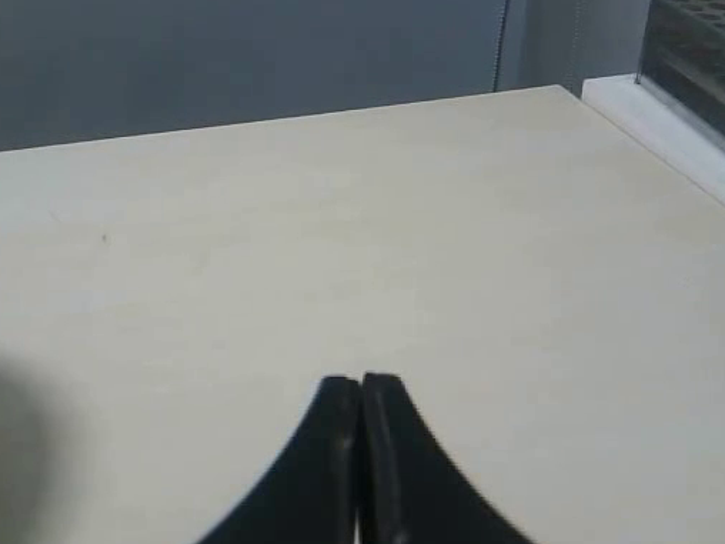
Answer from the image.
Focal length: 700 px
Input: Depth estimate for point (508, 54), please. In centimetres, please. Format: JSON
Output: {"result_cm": 102.3}
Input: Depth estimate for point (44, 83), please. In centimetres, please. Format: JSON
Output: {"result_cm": 85.5}
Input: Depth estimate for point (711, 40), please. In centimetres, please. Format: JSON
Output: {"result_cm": 56.6}
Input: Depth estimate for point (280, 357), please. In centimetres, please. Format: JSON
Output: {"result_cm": 40.0}
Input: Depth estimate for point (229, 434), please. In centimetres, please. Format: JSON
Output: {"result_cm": 35.6}
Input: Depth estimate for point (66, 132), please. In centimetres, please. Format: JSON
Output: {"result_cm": 89.6}
